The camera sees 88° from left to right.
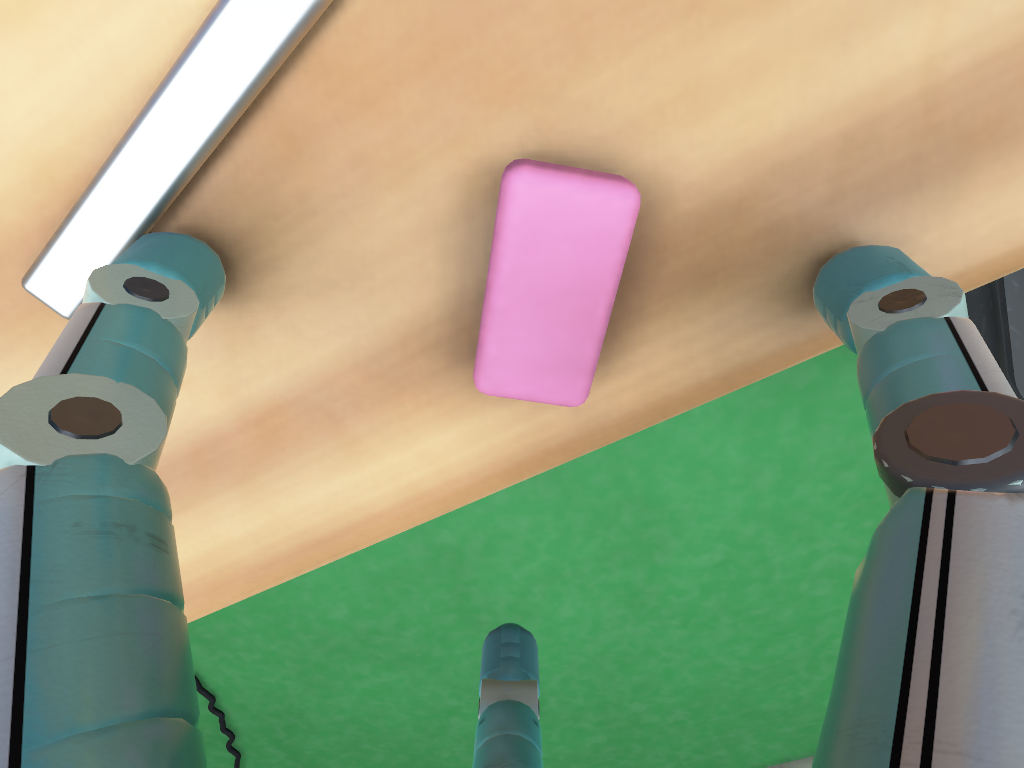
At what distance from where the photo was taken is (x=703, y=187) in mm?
109

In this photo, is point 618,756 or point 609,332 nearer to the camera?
point 609,332

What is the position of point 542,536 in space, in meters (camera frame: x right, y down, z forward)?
(0.071, 0.353, 1.229)

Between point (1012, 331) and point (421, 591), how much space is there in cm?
122.9

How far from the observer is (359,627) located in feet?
4.588

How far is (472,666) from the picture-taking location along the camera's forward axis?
1477 mm

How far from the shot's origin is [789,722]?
1598 millimetres

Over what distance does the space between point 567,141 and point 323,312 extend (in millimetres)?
66

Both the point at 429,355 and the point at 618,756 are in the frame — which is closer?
the point at 429,355

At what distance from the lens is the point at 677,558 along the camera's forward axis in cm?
126.0

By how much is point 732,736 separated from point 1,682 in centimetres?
205.0

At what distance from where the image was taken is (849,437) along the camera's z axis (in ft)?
3.554

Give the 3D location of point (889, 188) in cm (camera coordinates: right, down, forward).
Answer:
(7.8, -4.0, 10.9)

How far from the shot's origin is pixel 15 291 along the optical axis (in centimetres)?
12.2

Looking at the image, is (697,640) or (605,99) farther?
(697,640)

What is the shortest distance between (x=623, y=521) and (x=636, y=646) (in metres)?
0.459

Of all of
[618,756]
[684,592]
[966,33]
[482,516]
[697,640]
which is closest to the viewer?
[966,33]

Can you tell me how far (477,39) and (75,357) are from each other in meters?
0.084

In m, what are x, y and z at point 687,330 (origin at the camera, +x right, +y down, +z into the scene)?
(0.041, -0.013, 0.125)

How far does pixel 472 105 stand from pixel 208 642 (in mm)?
1735

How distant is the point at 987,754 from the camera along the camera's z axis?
0.042 m

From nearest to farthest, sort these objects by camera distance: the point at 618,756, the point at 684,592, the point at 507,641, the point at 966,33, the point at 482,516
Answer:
the point at 966,33, the point at 507,641, the point at 482,516, the point at 684,592, the point at 618,756

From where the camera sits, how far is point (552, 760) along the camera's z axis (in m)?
1.721
